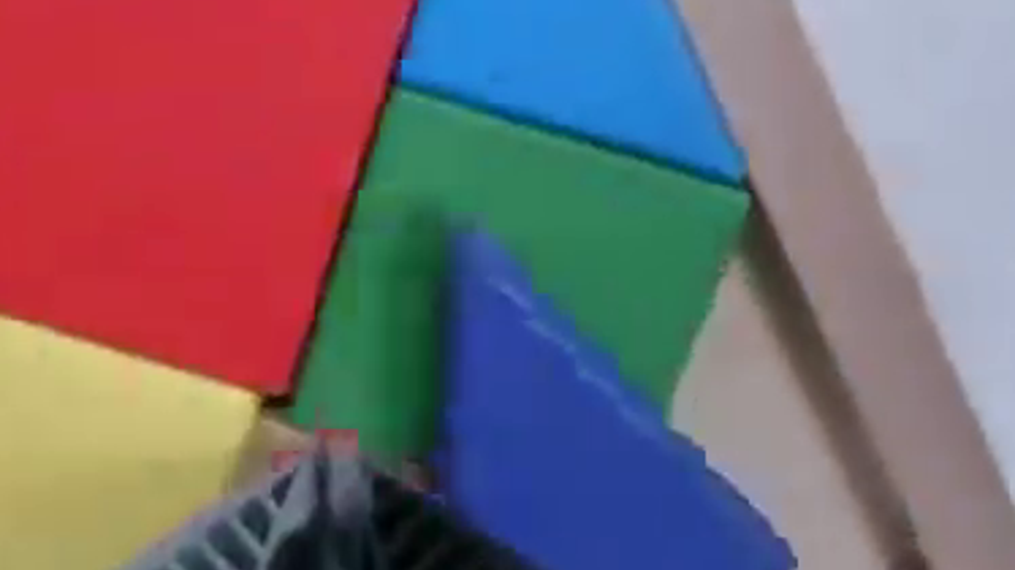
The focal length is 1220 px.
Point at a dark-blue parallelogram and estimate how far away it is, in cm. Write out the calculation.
Position in the image: (603, 457)
Edge pixels: (493, 533), (637, 389)
Span in the image = sqrt((637 - 493)^2 + (533 - 389)^2) = 204 px
Physical span ≈ 1.9 cm
Distance from the camera = focal length * physical span / span in the image = 1220 * 1.9 / 204 = 11.4 cm
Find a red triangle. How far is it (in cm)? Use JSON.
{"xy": [104, 85], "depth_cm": 11.1}
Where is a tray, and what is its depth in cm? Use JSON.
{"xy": [801, 169], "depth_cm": 11.2}
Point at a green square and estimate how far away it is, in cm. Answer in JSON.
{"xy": [579, 237], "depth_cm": 11.2}
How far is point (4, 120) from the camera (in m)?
0.11
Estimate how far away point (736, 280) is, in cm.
12.1
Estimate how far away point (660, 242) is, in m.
0.11
